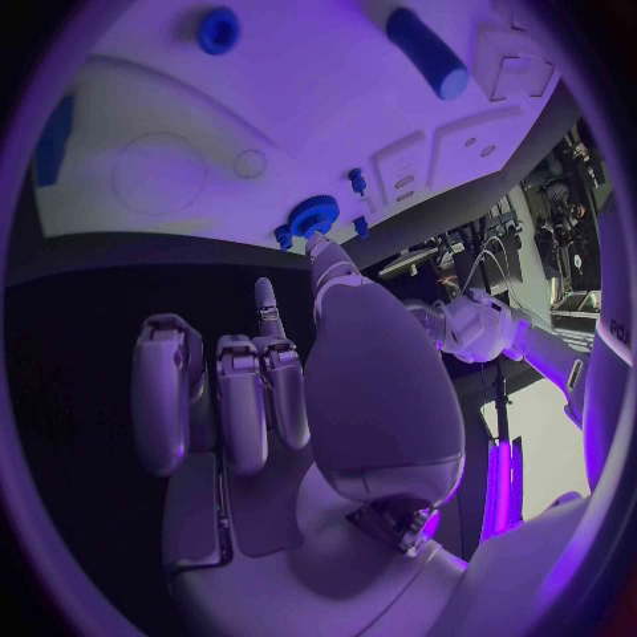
- What distance is pixel (x=308, y=232) from the camera at? [m] Round it. Format: JSON
- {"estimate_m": 0.19}
- Going by depth from the camera, is pixel (x=163, y=228) the nearer one relative to pixel (x=451, y=162)? Format: JSON
- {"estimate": true}
- How distant is pixel (x=451, y=162) from pixel (x=293, y=194)? [m] Round it. Format: JSON
- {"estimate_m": 0.19}
- Ranking pixel (x=293, y=194) and pixel (x=425, y=199) by distance from the camera, which comes out farther? Format: JSON
- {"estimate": "pixel (x=425, y=199)"}
